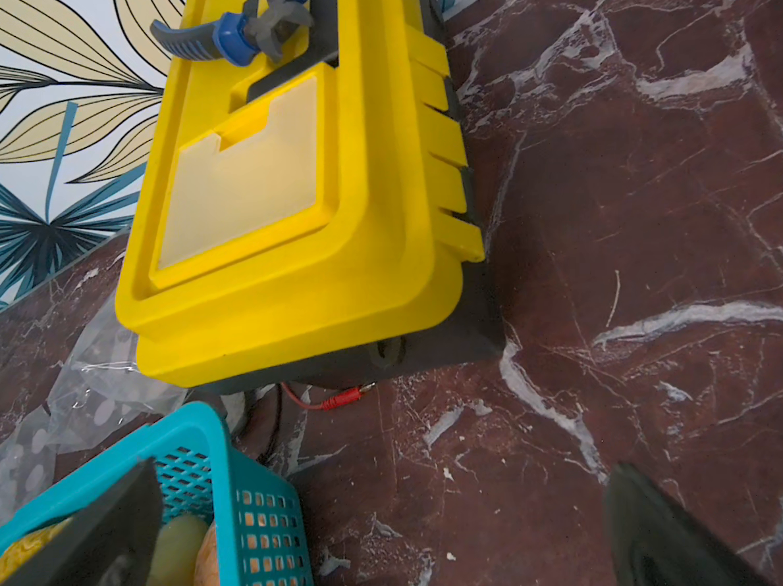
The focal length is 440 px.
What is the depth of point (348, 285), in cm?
16.8
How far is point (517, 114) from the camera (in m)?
0.362
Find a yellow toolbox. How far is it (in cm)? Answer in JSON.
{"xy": [304, 265], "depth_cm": 16.1}
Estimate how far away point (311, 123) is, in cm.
19.4
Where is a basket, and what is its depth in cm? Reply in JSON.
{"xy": [216, 485], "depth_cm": 23.5}
